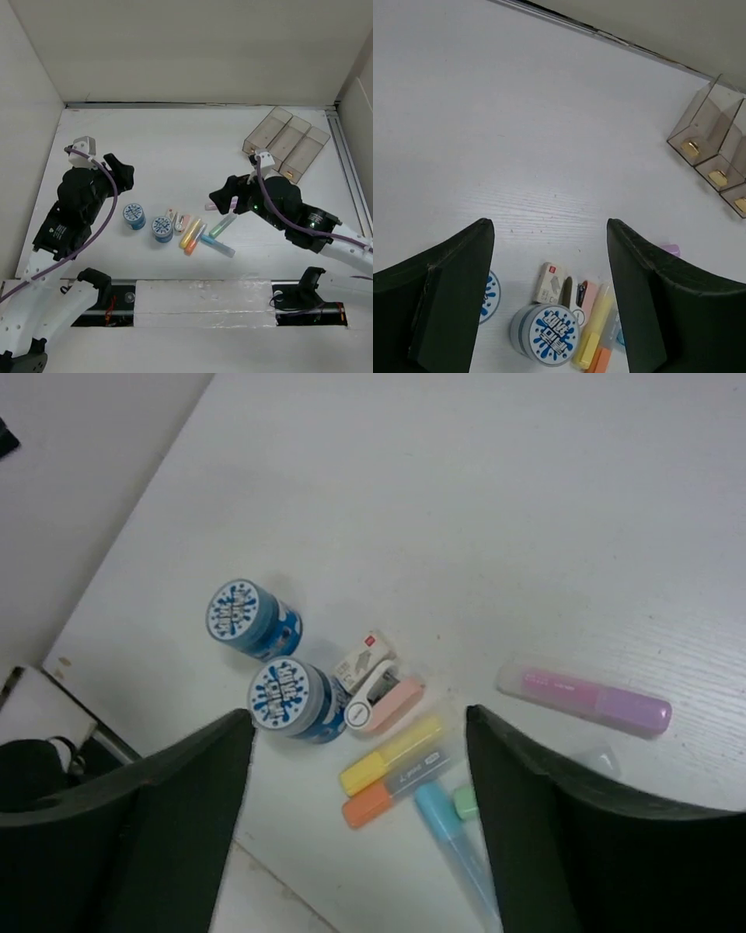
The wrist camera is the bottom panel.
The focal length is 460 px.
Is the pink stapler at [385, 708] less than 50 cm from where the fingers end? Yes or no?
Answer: Yes.
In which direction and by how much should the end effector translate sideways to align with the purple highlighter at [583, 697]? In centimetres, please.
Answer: Right 16.0 cm.
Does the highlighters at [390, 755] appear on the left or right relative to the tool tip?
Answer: Right.
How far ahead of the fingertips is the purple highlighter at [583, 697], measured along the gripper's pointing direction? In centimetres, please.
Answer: Roughly 11.3 cm.
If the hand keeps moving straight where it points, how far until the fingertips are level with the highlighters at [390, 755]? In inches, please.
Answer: Roughly 3.9 in.
